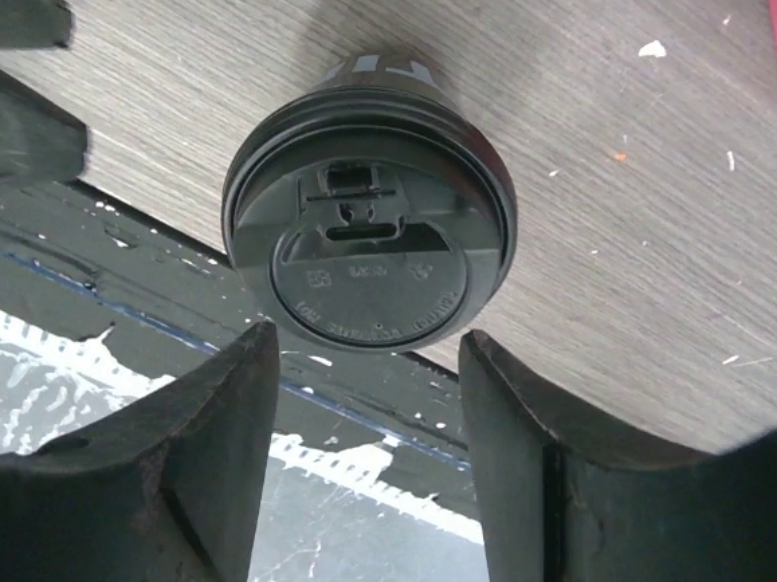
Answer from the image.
the black lid located at x=368, y=199 width estimate: 0.08 meters
the black lid located at x=368, y=199 z distance from camera: 0.15 meters
